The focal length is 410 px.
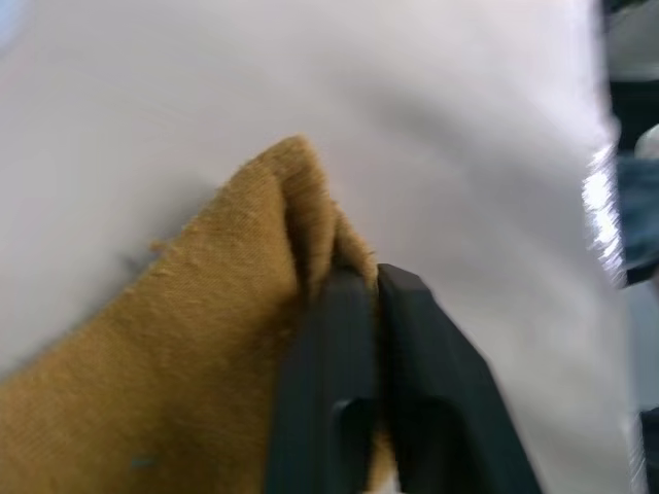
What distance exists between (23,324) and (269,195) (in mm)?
56

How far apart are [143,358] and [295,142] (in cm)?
5.7

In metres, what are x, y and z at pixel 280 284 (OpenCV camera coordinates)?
(-0.010, 0.008, 0.089)

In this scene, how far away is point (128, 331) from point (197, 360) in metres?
0.01

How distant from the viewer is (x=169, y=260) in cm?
8.4

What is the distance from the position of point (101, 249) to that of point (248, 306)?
0.124 feet

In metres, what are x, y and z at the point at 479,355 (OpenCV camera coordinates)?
(0.025, 0.017, 0.066)

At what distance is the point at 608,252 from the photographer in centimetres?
22.1

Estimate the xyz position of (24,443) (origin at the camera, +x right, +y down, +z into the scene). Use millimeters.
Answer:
(-52, 33, 69)

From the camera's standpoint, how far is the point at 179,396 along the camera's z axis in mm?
79

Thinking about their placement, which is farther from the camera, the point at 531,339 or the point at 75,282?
the point at 531,339

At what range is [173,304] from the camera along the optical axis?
0.08 meters

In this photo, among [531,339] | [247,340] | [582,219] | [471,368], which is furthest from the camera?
[582,219]

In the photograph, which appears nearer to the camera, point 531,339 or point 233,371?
point 233,371

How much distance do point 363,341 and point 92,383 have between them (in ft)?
0.17

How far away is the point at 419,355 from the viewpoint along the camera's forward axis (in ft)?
0.21

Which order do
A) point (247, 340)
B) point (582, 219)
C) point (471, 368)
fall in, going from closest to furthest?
point (471, 368) < point (247, 340) < point (582, 219)

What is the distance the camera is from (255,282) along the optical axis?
0.286 ft

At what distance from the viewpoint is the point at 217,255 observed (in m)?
0.09

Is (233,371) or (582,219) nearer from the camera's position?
(233,371)

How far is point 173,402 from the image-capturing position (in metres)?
0.08

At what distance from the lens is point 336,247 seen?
0.303 ft
